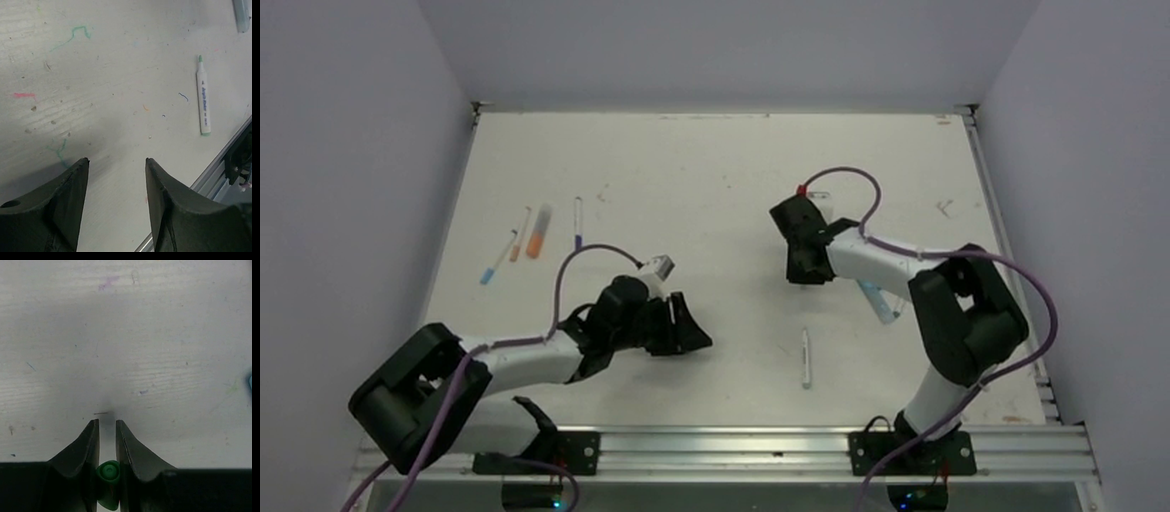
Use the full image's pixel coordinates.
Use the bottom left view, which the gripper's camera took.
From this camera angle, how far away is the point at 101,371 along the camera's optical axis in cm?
14.7

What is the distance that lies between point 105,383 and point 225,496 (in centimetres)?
12.2

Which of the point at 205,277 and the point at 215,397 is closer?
the point at 205,277

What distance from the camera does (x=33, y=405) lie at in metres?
0.148

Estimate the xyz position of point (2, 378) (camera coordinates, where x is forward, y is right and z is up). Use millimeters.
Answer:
(140, -79, 5)

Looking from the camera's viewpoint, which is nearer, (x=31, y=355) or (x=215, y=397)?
(x=31, y=355)

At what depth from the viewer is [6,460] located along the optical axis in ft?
0.519

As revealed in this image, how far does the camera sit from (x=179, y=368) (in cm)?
15.3

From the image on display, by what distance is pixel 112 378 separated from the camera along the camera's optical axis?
0.491 ft

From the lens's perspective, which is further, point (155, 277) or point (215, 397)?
point (215, 397)

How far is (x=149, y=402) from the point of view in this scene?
0.518 ft

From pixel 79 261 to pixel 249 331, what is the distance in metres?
0.114

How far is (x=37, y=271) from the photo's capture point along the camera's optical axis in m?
0.125

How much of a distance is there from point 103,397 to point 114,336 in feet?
0.134

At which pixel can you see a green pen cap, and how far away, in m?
(108, 474), 0.107 m

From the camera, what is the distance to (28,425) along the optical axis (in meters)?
0.152

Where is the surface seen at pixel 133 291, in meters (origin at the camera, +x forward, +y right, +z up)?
(0.135, 0.004, 0.056)

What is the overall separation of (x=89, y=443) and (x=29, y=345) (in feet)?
0.244
